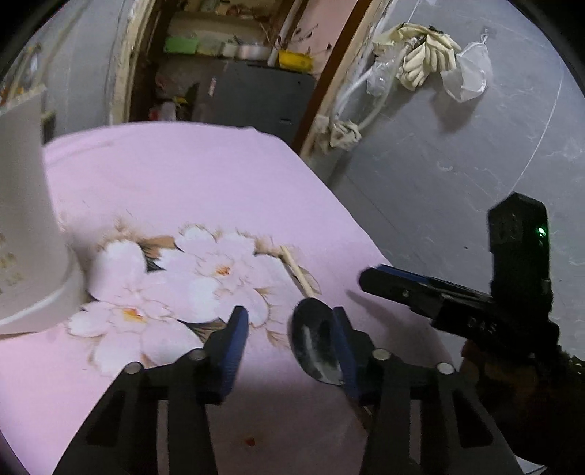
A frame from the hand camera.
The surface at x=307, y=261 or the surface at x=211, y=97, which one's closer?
surface at x=307, y=261
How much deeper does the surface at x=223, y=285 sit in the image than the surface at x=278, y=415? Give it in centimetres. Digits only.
5
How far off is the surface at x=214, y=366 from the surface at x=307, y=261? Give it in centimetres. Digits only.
14
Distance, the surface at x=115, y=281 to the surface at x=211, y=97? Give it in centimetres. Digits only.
105
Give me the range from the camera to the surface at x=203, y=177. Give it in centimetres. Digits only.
23
